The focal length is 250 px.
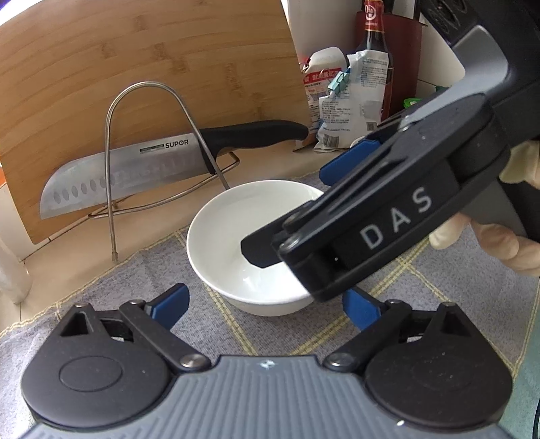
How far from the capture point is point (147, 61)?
0.600 ft

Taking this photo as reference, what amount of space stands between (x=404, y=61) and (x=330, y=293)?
1.528 ft

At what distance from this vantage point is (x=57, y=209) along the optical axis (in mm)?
175

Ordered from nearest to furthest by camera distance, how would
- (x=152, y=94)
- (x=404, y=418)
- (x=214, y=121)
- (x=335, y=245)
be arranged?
1. (x=404, y=418)
2. (x=335, y=245)
3. (x=152, y=94)
4. (x=214, y=121)

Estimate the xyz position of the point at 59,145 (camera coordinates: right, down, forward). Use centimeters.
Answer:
(-18.9, -7.5, 16.2)

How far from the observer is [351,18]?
1.092ft

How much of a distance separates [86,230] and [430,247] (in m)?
0.398

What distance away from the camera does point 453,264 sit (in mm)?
192

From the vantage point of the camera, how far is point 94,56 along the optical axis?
0.152 metres

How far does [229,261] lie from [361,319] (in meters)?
0.106

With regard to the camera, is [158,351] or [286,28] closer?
[158,351]

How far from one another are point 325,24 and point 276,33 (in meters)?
0.167

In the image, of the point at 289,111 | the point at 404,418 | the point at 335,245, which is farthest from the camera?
the point at 289,111

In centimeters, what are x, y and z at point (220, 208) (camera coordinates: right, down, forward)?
(-3.6, -1.5, 19.2)

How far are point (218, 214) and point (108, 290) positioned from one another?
130 millimetres

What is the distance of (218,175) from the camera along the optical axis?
24.8 cm

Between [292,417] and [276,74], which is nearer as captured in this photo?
[292,417]

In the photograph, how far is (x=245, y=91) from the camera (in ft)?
0.806

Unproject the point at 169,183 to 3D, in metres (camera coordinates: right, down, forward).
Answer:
(-0.095, -0.043, 0.231)

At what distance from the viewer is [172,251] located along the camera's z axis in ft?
0.753

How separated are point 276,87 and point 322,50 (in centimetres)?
16.0

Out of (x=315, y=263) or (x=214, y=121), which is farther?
(x=214, y=121)

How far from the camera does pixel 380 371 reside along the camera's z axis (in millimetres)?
52
